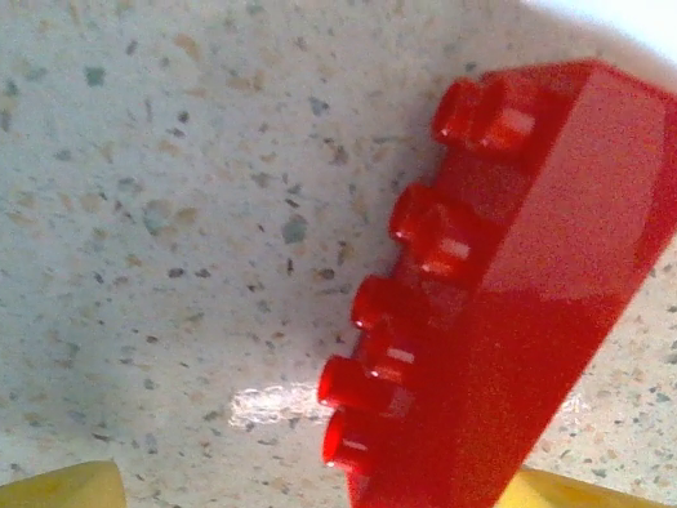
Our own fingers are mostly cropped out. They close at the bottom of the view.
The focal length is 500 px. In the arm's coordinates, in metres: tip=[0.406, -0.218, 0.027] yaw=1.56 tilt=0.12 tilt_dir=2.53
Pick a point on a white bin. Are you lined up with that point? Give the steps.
White bin: at (651, 23)
Where the gripper would land: (306, 449)
Error right in the picture ≈ 0.052 m
Error up in the picture ≈ 0.079 m
Picture right, in the arm's axes = (cos(yaw), sin(yaw)) = (cos(1.56), sin(1.56)) = (0.011, 1.000)
Picture up, in the arm's axes = (-sin(yaw), cos(yaw)) = (-1.000, 0.011)
Move = error right × picture right + error up × picture up = 0.052 × (0.011, 1.000) + 0.079 × (-1.000, 0.011) = (-0.078, 0.053) m
Target = tip + move = (0.406, -0.218) + (-0.078, 0.053) = (0.328, -0.165) m
Distance to move = √((-0.078)² + 0.053²) = 0.094 m
Lined up (within 0.02 m)? 0.094 ≥ 0.02, so no
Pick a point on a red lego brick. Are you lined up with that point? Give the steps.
Red lego brick: at (510, 284)
Where the gripper would land: (306, 449)
Error right in the picture ≈ 0.025 m
Error up in the picture ≈ 0.046 m
Picture right, in the arm's axes = (cos(yaw), sin(yaw)) = (cos(1.56), sin(1.56)) = (0.011, 1.000)
Picture up, in the arm's axes = (-sin(yaw), cos(yaw)) = (-1.000, 0.011)
Move = error right × picture right + error up × picture up = 0.025 × (0.011, 1.000) + 0.046 × (-1.000, 0.011) = (-0.046, 0.026) m
Target = tip + move = (0.406, -0.218) + (-0.046, 0.026) = (0.360, -0.192) m
Distance to move = √((-0.046)² + 0.026²) = 0.053 m
Lined up (within 0.02 m)? 0.053 ≥ 0.02, so no
